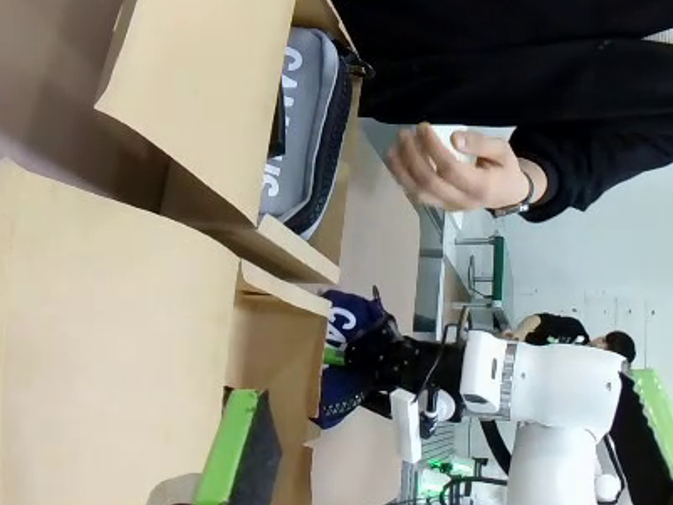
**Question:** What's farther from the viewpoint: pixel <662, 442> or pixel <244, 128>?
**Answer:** pixel <244, 128>

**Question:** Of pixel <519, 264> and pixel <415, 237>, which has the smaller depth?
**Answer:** pixel <415, 237>

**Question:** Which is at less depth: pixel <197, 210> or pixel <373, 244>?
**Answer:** pixel <197, 210>

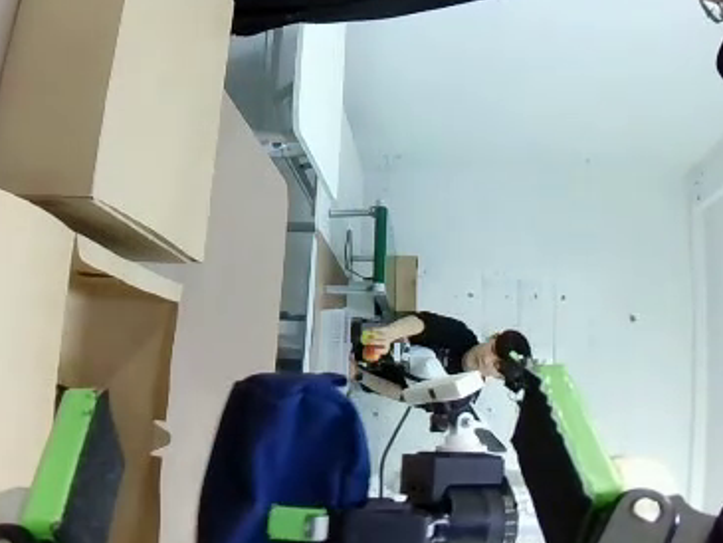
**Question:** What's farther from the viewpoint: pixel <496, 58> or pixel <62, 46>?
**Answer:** pixel <496, 58>

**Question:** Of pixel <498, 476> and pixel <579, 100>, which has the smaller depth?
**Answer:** pixel <498, 476>

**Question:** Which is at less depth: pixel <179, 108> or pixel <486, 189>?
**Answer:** pixel <179, 108>

